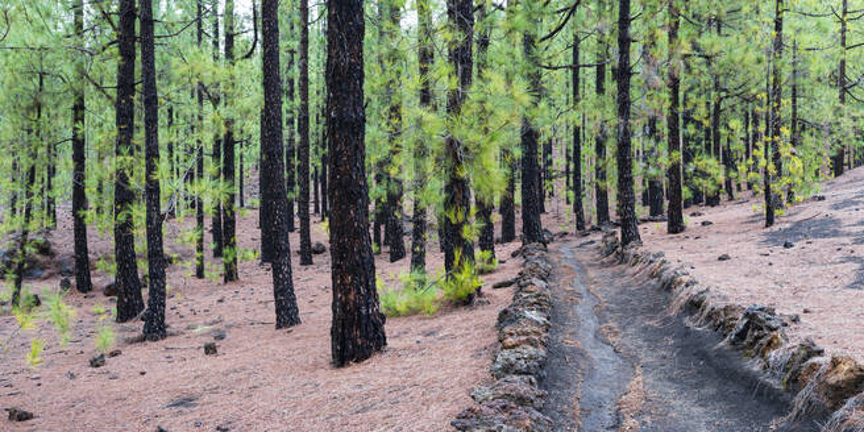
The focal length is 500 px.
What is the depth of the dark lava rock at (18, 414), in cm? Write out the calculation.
Opposite edges: (7, 414), (34, 414)
Physical size: about 29.0 cm
Size in pixels = 34 - 7 = 27 px
Distance from the camera = focal length * physical size / size in pixels = 500 * 29.0 / 27 = 537.0 cm
